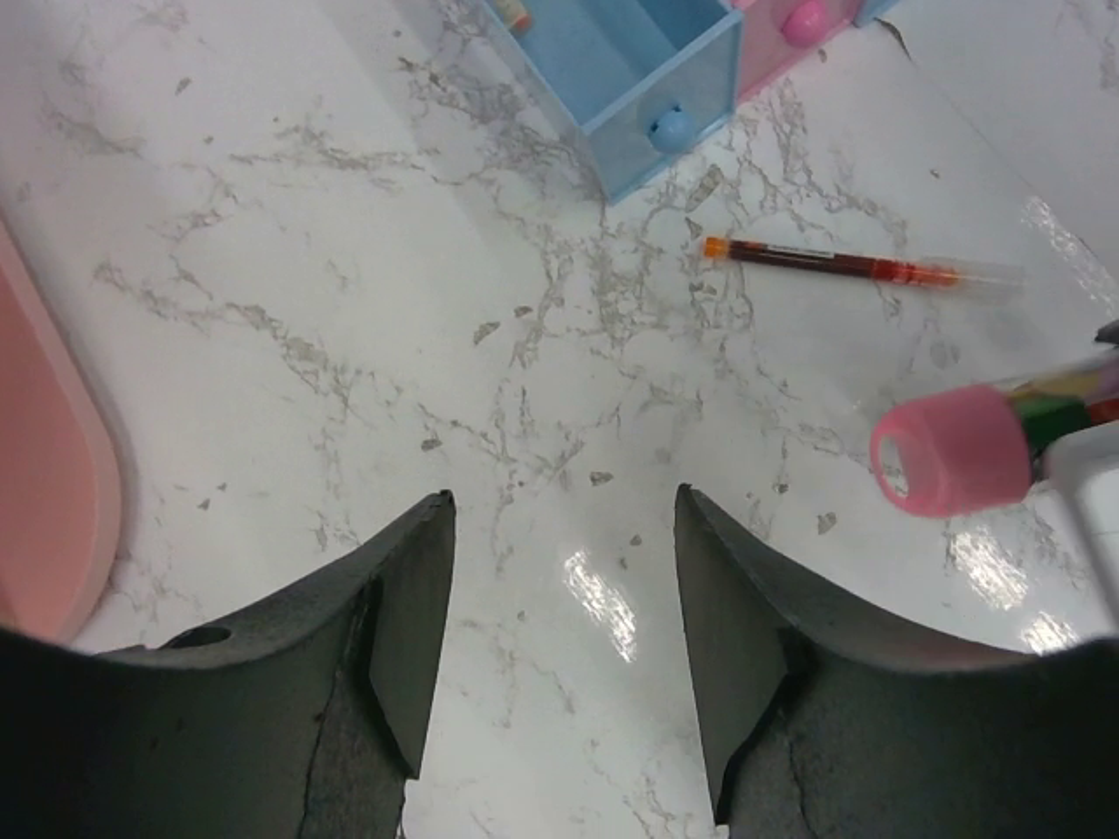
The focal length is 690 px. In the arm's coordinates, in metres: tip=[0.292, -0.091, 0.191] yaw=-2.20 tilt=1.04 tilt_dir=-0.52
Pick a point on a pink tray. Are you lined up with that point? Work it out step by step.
Pink tray: pixel (60, 479)
Going straight down, the gripper lands at: (638, 517)
Error right in the picture ≈ -0.279 m
Error up in the picture ≈ 0.020 m
Picture right, in the arm's axes = (cos(yaw), sin(yaw)) = (cos(-2.20), sin(-2.20)) = (-0.589, -0.808)
Picture up, in the arm's axes = (-sin(yaw), cos(yaw)) = (0.808, -0.589)
Move = error right × picture right + error up × picture up = -0.279 × (-0.589, -0.808) + 0.020 × (0.808, -0.589) = (0.180, 0.214) m
New position = tip + move = (0.292, -0.091) + (0.180, 0.214) = (0.472, 0.123) m
Distance to move = √(0.180² + 0.214²) = 0.280 m
Lined up (within 0.02 m)? 0.280 ≥ 0.02, so no
